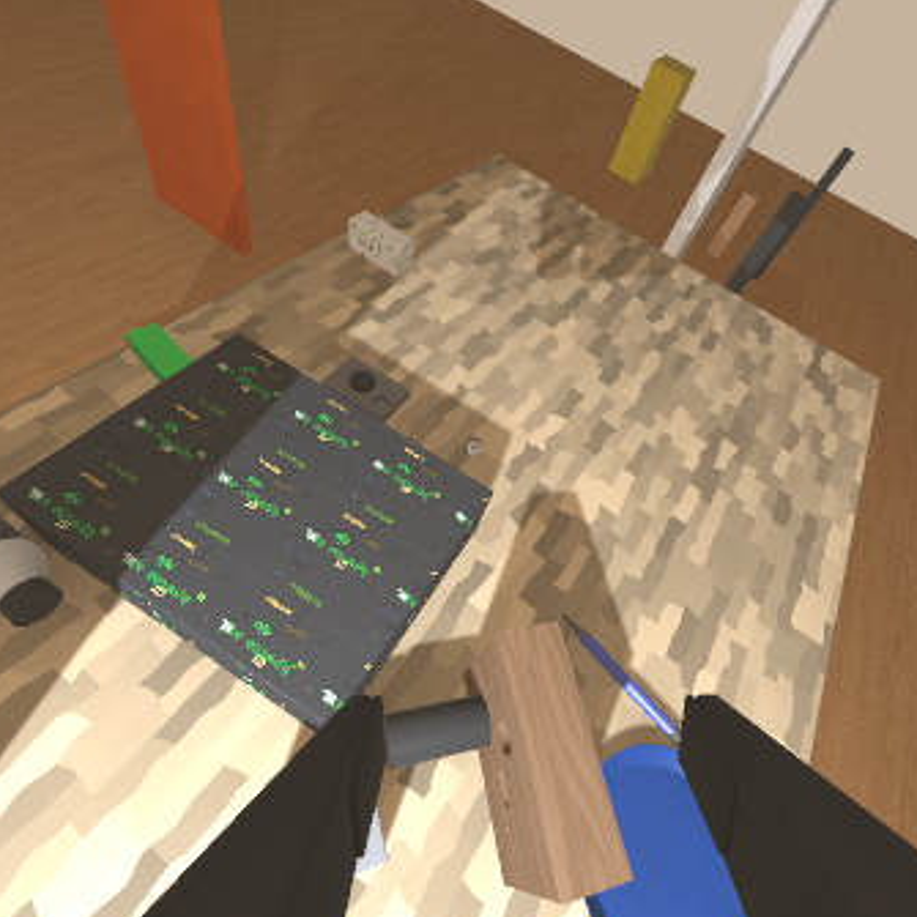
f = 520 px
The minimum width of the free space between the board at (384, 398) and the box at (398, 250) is 15.8 centimetres.
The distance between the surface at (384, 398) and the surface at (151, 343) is 21.2 centimetres.
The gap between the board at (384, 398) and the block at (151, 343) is 10.9 centimetres.
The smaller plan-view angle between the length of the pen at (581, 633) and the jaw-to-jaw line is 46 degrees.
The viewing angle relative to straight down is 37 degrees.
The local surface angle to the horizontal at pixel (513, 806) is 90 degrees.
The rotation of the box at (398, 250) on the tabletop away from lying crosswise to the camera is 35 degrees.
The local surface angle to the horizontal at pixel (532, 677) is 0 degrees.
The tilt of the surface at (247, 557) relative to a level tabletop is 0 degrees.
